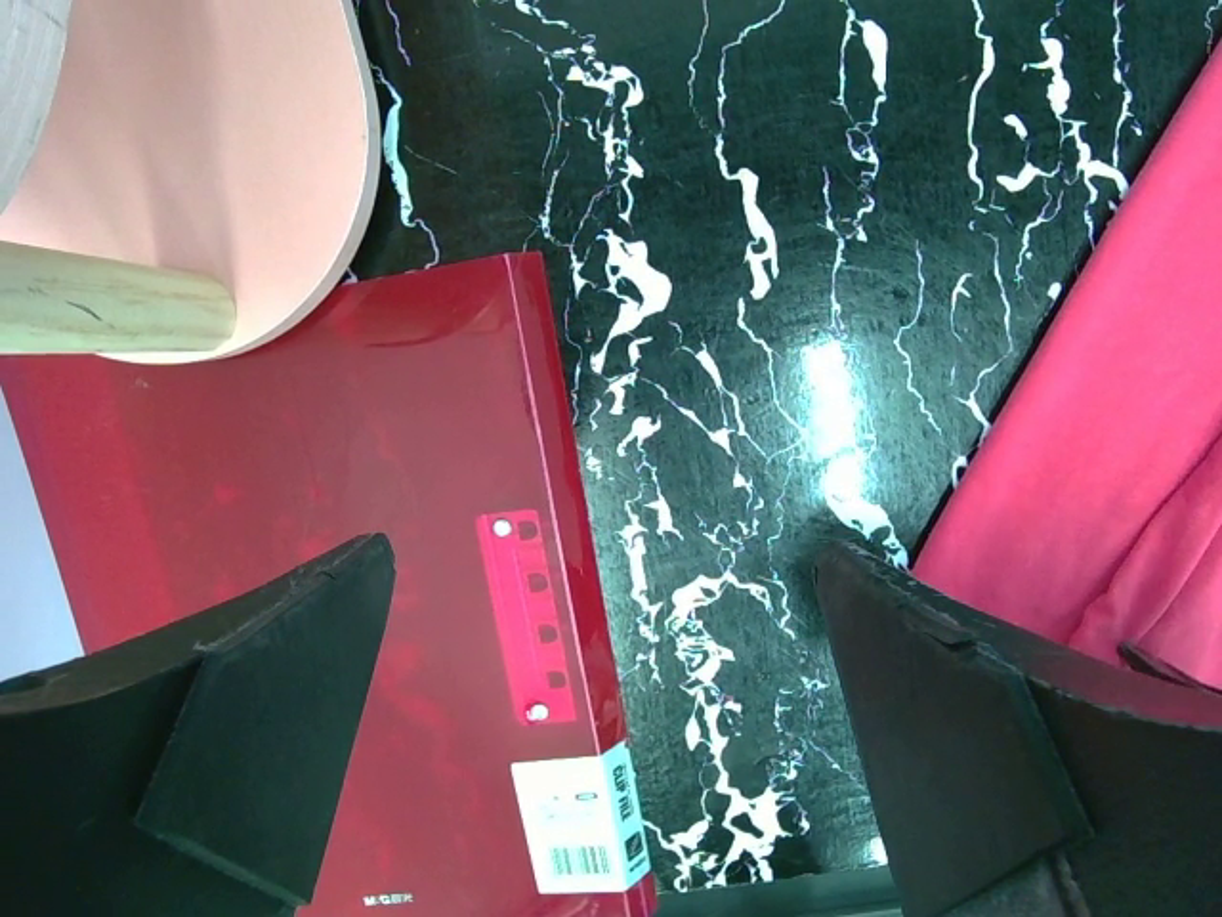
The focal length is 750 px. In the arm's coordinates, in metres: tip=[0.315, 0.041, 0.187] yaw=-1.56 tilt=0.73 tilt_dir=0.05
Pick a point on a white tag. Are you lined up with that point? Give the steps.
White tag: at (579, 803)
Spot straight below the gripper: (620, 455)
Gap right in the image ≈ -0.017 m
Gap up in the image ≈ -0.161 m
Image right, in the arm's axes = (cos(yaw), sin(yaw)) = (cos(-1.56), sin(-1.56)) = (0.011, -1.000)
Image up, in the arm's axes = (-sin(yaw), cos(yaw)) = (1.000, 0.011)
Move = gap right × image right + gap up × image up = -0.017 × (0.011, -1.000) + (-0.161) × (1.000, 0.011) = (-0.161, 0.015) m
Target = tip + move = (0.315, 0.041) + (-0.161, 0.015) = (0.154, 0.056) m
Distance to move = √((-0.161)² + 0.015²) = 0.162 m
Lined up (within 0.02 m)? 0.162 ≥ 0.02, so no
